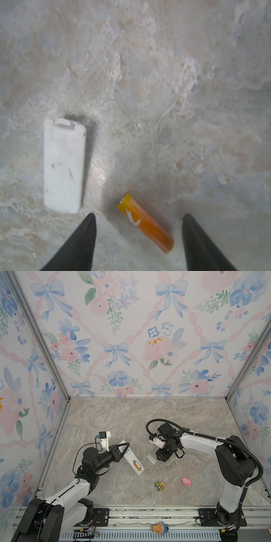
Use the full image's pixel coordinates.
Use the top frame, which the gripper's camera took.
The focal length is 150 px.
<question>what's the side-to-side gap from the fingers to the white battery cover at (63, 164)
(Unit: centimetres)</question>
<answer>4 cm left</answer>
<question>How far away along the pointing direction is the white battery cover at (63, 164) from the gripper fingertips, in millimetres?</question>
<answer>15 mm</answer>
